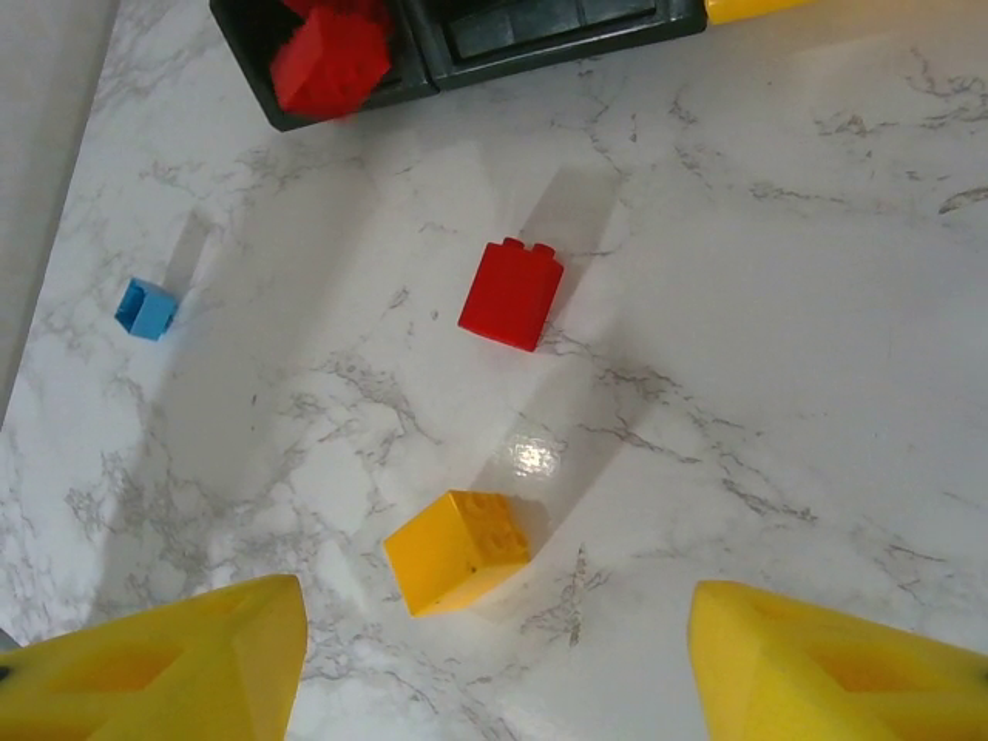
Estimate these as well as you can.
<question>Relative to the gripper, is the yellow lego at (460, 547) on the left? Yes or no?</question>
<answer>yes</answer>
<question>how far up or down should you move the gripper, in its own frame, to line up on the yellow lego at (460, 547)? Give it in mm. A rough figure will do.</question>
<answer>down by 74</answer>
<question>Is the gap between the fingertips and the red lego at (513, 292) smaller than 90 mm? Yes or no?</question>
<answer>no</answer>
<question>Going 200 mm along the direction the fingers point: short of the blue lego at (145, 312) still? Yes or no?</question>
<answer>yes</answer>
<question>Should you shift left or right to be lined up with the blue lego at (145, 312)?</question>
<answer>left</answer>
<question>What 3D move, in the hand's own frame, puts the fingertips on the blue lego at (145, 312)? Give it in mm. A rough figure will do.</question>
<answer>left by 235; down by 57; forward by 310</answer>
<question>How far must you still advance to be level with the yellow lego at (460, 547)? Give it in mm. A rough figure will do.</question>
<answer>101</answer>
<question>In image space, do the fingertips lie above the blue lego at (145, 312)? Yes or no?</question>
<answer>no</answer>
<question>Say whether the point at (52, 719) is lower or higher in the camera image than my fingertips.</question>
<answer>lower</answer>
